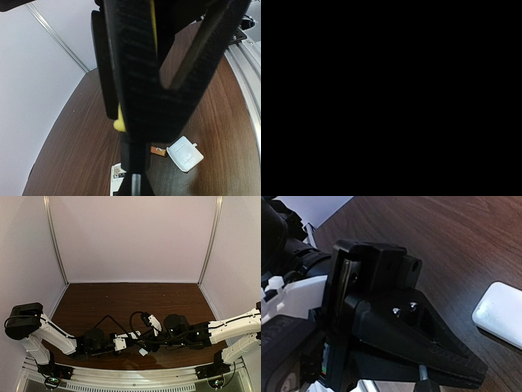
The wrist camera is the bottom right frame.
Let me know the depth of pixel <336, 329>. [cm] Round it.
Depth: 14 centimeters.

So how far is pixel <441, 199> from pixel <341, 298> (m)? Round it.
My estimate is 0.33 meters.

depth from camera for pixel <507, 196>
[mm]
Approximately 321 millimeters.

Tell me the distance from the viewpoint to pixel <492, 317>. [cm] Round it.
Maybe 23 centimeters.

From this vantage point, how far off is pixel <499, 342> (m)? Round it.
It's about 0.23 meters away.

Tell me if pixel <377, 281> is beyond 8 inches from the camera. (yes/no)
No.

